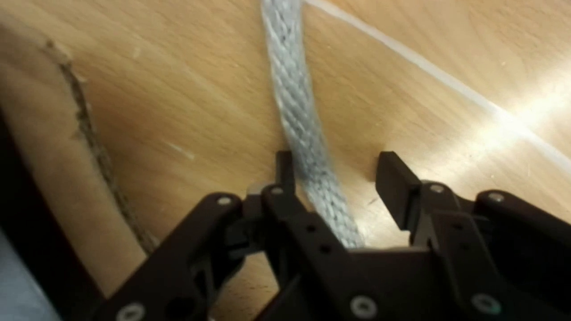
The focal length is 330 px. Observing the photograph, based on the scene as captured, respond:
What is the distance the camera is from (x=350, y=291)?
0.229 ft

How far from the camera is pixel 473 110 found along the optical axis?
0.534ft

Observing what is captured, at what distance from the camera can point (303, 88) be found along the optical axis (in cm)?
14.7

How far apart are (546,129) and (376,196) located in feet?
0.308

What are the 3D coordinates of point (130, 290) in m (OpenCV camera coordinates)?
(-0.037, 0.031, 0.078)

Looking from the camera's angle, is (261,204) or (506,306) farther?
(261,204)

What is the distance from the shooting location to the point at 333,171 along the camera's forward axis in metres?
0.165

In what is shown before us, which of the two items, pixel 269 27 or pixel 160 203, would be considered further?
pixel 160 203

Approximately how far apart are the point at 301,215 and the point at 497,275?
2.03 inches

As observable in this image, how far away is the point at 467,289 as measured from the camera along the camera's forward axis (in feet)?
0.232

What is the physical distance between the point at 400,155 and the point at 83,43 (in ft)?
0.503

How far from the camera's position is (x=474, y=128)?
0.166 meters

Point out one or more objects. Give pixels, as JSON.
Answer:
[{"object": "rope", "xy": [294, 89]}]

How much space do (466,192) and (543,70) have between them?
0.069 metres

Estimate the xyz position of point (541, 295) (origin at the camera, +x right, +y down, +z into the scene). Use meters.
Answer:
(0.078, 0.041, 0.101)

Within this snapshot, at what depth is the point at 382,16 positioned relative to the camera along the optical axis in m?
0.143

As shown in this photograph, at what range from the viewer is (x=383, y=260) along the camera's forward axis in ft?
0.299

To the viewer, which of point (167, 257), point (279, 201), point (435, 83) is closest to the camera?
point (167, 257)
